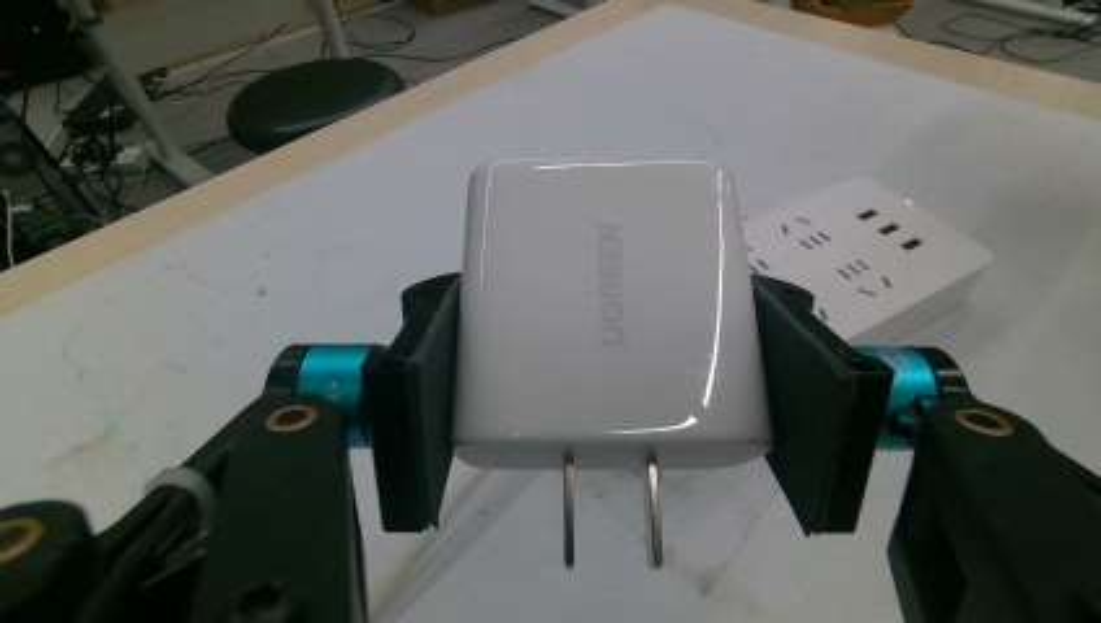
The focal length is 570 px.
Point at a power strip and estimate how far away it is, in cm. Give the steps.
Position in the image: (889, 266)
Opposite edges: (787, 206), (944, 313)
Apparent size = √((944 - 787)² + (313 - 206)²) = 190 px
Actual size ≈ 9.4 cm
Distance from the camera = focal length × actual size / apparent size = 570 × 9.4 / 190 = 28.2 cm
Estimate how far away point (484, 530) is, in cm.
22.4
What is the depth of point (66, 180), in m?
1.317
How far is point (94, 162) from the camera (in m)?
1.631
